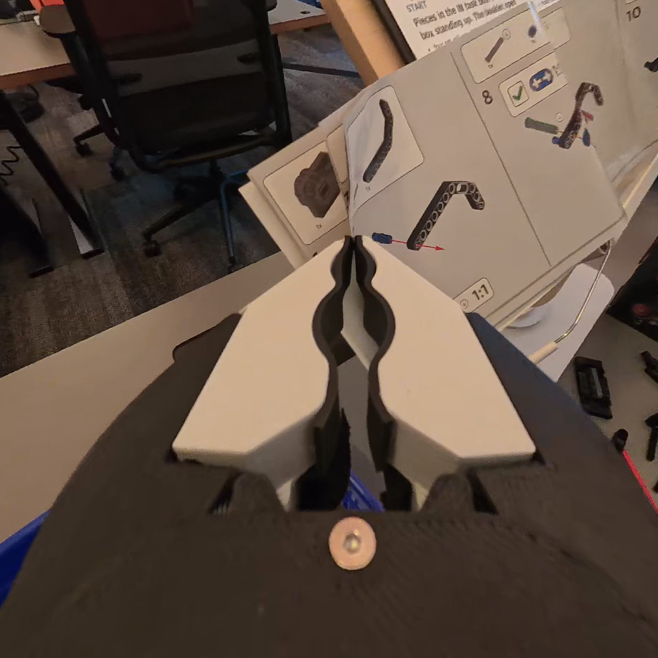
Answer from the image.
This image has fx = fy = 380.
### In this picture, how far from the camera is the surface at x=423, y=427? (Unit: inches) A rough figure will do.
Approximately 3 in.

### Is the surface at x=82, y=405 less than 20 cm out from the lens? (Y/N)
N.

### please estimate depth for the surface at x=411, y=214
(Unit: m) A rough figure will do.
Approximately 0.16 m.

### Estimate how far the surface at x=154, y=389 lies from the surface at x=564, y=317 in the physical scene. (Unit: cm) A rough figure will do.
Approximately 42 cm.

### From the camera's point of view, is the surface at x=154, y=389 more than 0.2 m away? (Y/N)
N.

